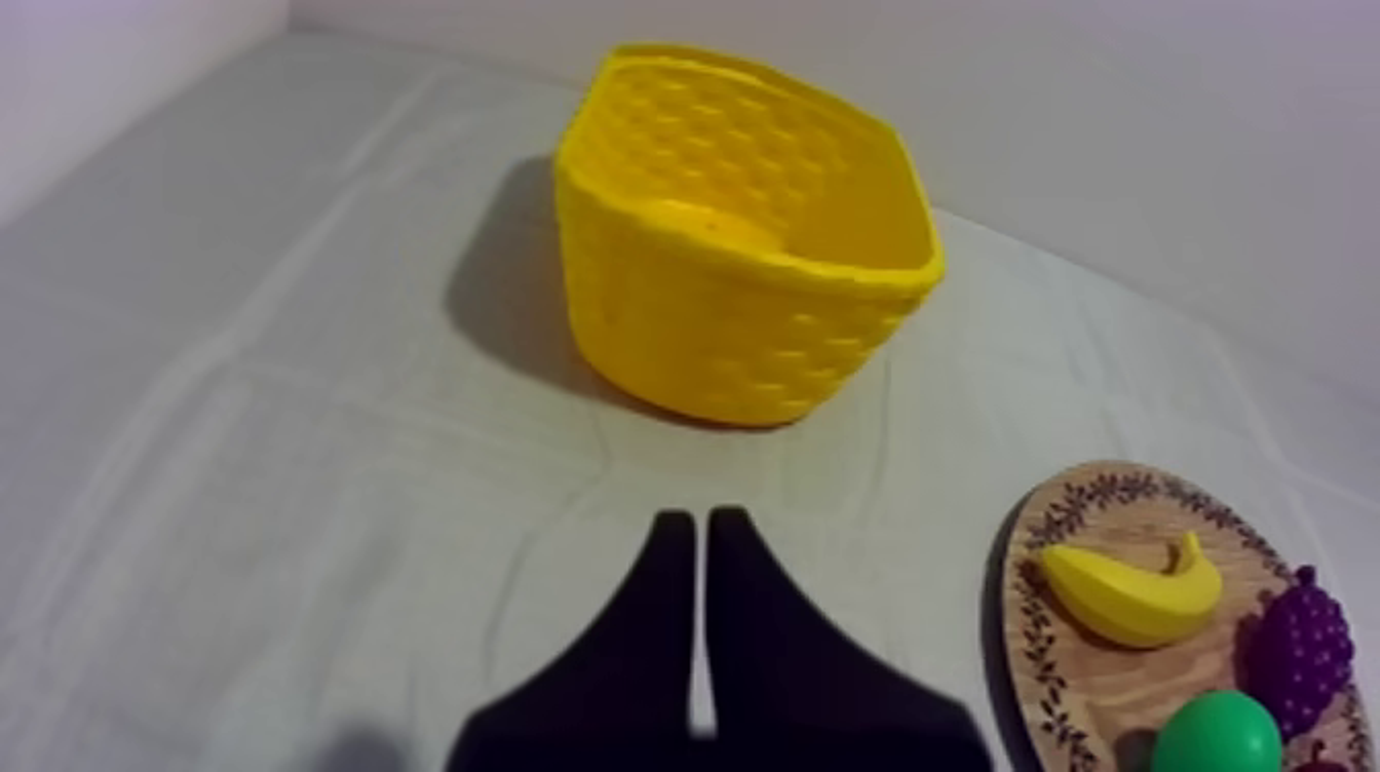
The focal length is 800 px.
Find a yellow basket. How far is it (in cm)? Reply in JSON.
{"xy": [719, 339], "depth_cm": 35.5}
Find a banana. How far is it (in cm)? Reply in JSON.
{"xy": [1126, 590], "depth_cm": 34.8}
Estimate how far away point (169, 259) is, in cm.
38.4
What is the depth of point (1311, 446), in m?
0.619
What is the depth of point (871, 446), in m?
0.438
